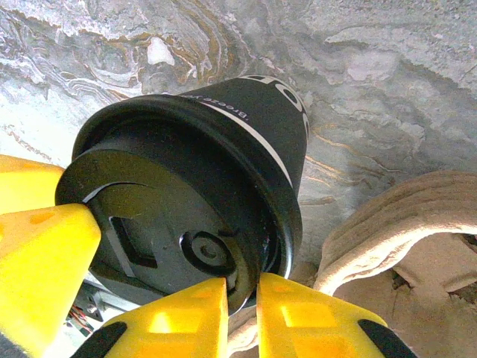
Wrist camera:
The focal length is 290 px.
For the fingertips to be even with the carrier at column 417, row 224, the arm must advance 2 cm.
Lining the jaws up with the carrier at column 417, row 224 requires a translation of 7 cm to the right and 1 cm up.
